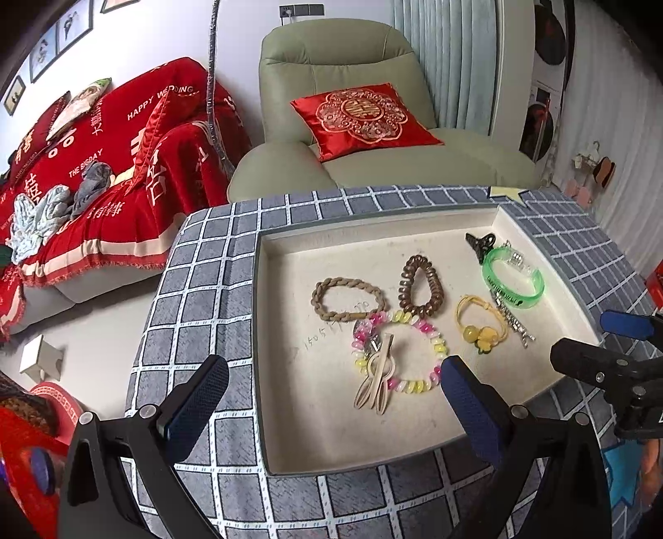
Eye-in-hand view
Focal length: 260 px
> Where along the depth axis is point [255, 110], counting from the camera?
It's about 114.8 cm away.
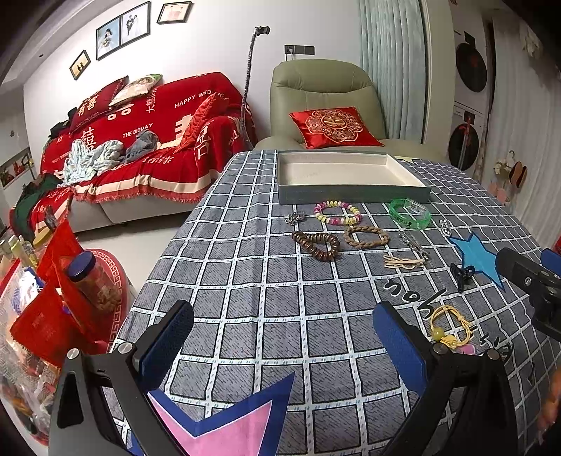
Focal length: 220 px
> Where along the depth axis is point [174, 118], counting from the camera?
It's about 129.4 cm away.
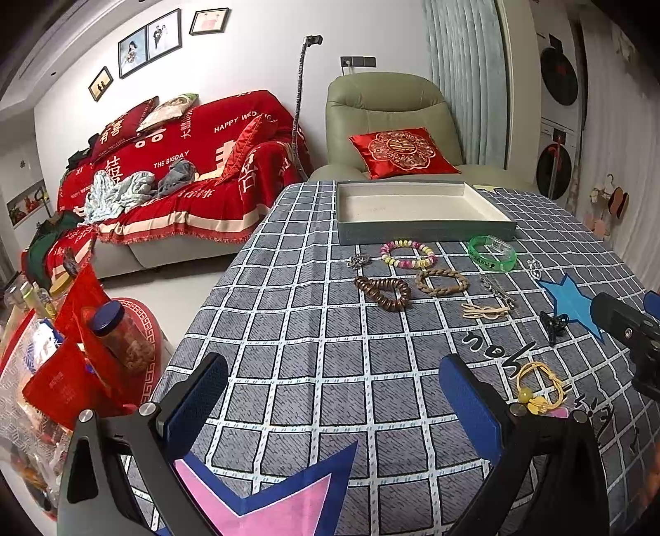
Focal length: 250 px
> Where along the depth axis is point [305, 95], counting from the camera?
It's about 144.3 cm away.
